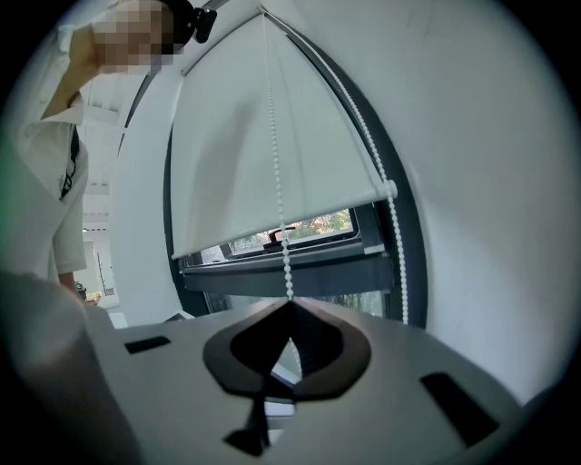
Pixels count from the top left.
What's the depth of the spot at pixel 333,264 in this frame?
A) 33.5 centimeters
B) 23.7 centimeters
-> B
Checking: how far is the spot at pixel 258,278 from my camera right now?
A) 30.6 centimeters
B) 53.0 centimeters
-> A
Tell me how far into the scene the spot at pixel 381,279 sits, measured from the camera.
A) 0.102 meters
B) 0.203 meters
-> B
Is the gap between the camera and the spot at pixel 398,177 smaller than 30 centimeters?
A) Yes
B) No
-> A
